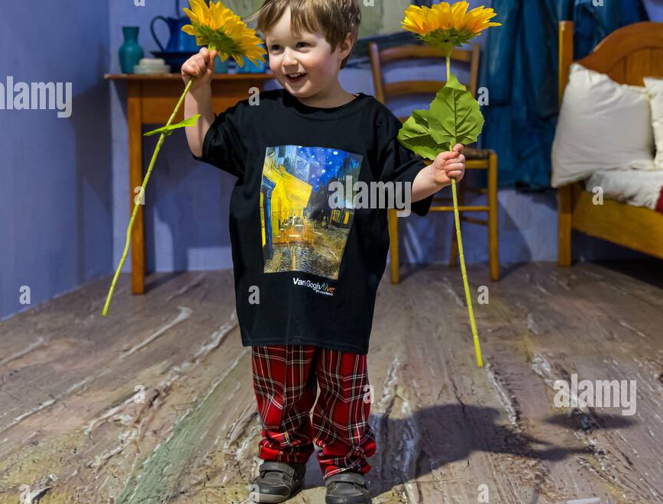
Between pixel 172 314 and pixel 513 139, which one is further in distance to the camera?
pixel 513 139

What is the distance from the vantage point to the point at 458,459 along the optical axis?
1.47m

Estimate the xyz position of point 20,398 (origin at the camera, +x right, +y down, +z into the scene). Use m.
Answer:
(-0.66, 0.31, 1.86)

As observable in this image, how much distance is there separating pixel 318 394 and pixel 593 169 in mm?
2254

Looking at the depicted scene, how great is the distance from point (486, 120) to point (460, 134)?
7.68 feet

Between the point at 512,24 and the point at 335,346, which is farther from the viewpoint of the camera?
the point at 512,24

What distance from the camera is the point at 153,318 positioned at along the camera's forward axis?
105 inches

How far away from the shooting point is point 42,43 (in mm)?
2884

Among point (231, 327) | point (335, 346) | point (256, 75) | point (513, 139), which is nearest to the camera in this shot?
point (335, 346)

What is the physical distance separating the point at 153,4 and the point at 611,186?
197 cm

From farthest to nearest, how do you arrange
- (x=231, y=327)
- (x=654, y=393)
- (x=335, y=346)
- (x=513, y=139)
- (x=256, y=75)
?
(x=513, y=139) → (x=256, y=75) → (x=231, y=327) → (x=654, y=393) → (x=335, y=346)

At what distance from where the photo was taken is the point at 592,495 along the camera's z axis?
1287 millimetres

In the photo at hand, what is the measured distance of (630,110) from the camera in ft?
10.9

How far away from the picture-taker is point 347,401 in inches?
52.4

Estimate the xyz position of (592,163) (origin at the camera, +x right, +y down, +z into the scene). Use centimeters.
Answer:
(102, -35, 329)

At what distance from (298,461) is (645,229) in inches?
73.6

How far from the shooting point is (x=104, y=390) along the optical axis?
1897 mm

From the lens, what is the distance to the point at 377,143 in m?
1.31

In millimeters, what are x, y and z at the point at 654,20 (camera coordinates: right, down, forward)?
(1406, -1008, 3633)

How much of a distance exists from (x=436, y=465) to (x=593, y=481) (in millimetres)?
257

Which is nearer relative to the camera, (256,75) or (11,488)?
(11,488)

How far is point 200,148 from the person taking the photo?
52.7 inches

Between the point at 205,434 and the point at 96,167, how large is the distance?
6.66 ft
